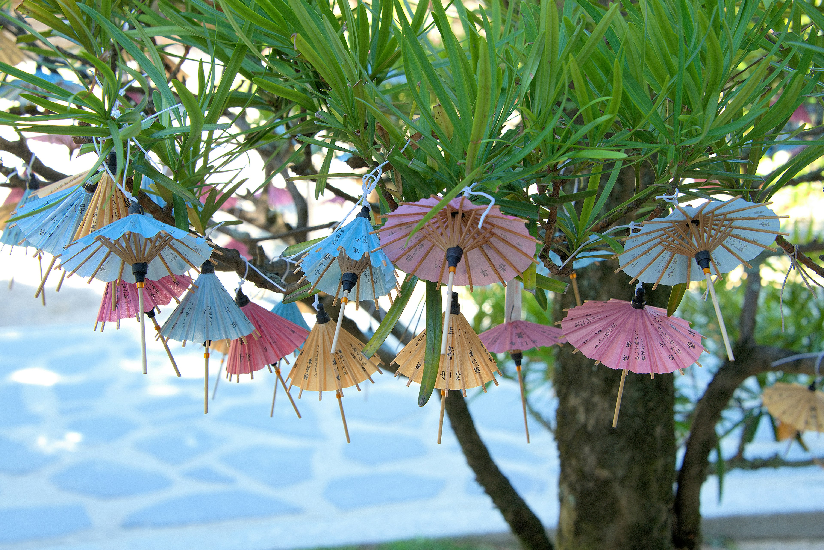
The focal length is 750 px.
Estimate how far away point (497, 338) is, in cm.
91.7
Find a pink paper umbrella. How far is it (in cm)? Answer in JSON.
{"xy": [457, 245], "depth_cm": 66.4}
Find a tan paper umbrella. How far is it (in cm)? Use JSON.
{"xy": [453, 363], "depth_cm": 78.5}
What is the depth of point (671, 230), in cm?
69.8
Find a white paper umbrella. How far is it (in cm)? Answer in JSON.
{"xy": [700, 246], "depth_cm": 69.8}
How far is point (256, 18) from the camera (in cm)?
72.6
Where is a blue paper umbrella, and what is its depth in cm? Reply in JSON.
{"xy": [136, 251], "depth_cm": 70.8}
